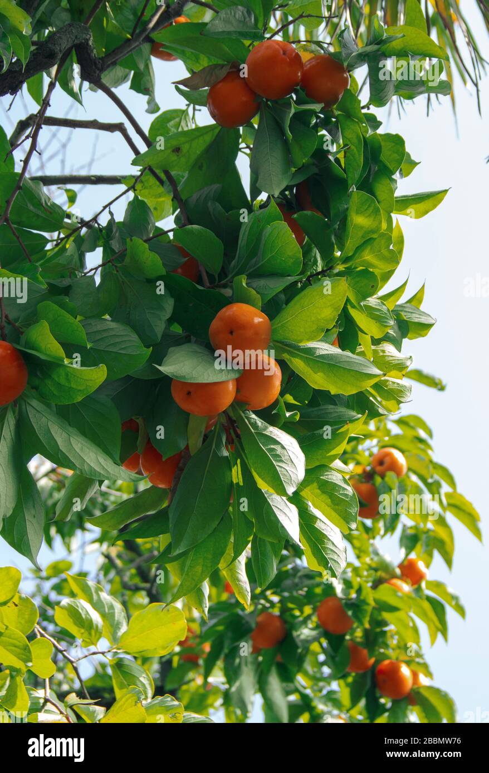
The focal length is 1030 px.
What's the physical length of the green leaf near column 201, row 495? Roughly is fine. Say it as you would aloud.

one hundred thirty-seven millimetres

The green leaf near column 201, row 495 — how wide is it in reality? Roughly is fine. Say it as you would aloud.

fifty-seven millimetres

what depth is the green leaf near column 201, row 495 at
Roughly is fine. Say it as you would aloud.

one thousand one hundred twenty-two millimetres

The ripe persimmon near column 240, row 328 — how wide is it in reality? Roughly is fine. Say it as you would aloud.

sixty-four millimetres

